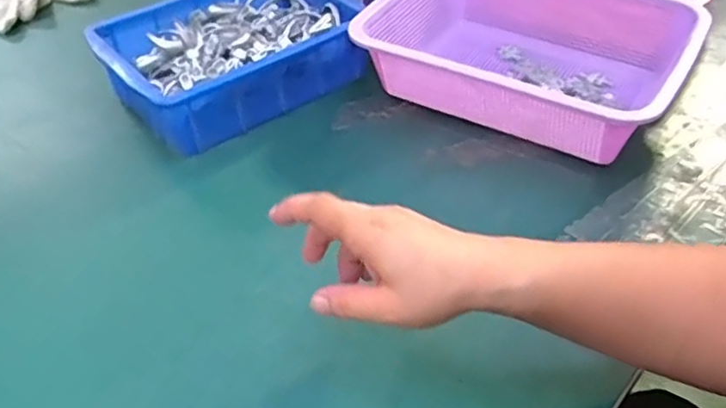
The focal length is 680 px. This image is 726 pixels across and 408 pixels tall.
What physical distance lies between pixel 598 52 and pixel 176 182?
46.4 cm

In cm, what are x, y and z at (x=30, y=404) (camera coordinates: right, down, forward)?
(-21.6, 13.1, 45.5)

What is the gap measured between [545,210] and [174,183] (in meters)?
0.332

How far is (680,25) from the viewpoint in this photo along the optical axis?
25.93 inches

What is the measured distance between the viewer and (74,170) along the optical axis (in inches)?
25.46

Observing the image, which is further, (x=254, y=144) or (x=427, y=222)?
(x=254, y=144)

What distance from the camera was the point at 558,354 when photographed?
460 mm

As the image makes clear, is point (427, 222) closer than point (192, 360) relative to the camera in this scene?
Yes

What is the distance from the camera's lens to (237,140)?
2.192ft

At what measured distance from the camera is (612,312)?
1.251 feet

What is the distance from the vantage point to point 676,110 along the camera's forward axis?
65.7 cm

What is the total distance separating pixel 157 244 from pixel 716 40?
0.652 metres

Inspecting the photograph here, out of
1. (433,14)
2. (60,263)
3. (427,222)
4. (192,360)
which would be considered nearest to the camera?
(427,222)

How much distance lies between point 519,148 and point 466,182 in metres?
0.069

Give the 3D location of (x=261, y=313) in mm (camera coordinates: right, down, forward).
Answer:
(-72, 78, 490)

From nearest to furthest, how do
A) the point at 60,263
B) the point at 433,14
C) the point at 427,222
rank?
the point at 427,222 < the point at 60,263 < the point at 433,14

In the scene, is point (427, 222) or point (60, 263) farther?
point (60, 263)

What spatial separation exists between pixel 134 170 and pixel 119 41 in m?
0.147

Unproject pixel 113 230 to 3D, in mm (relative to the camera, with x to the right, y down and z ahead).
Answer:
(-208, 22, 577)

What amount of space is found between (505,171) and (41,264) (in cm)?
39.4

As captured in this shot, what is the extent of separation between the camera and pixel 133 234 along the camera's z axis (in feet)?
1.872

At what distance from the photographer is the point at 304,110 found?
0.696 meters

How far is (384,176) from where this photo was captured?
623 millimetres
